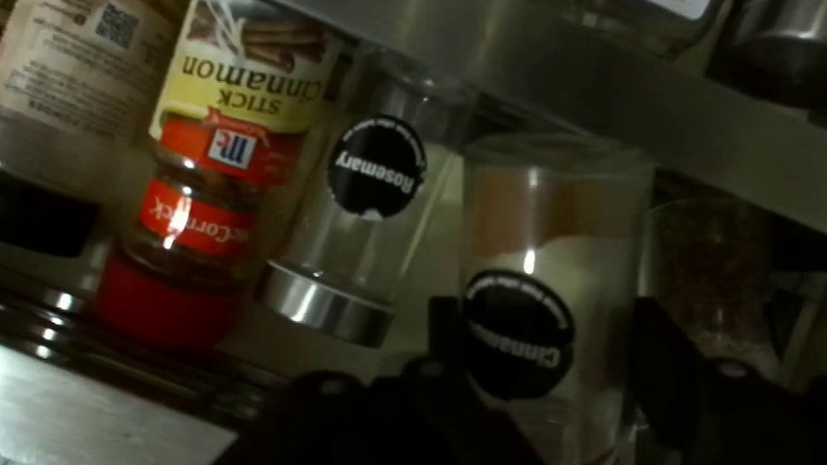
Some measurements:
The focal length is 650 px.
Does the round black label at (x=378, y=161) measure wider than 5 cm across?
No
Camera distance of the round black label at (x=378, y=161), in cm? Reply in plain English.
Its depth is about 18.8 cm.
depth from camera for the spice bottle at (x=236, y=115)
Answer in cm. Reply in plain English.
18.1 cm.
